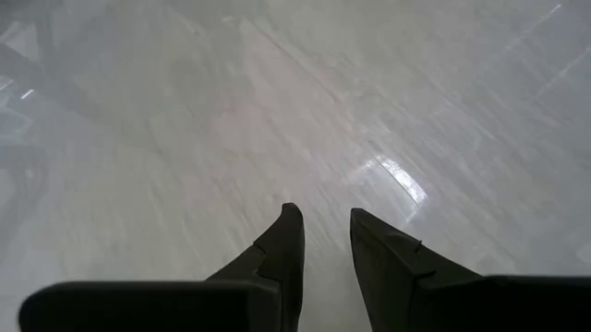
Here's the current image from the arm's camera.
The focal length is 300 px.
As for pixel (x=81, y=213) and pixel (x=520, y=209), the farther away is pixel (x=81, y=213).
As for pixel (x=76, y=200) and pixel (x=413, y=223), the farther away is pixel (x=76, y=200).
As for pixel (x=559, y=184) and pixel (x=86, y=69), the farther away is pixel (x=86, y=69).
Pixel (x=107, y=213) lies at roughly 0.17 m from the camera.
The distance of pixel (x=559, y=184) from pixel (x=86, y=69) is about 0.30 m.
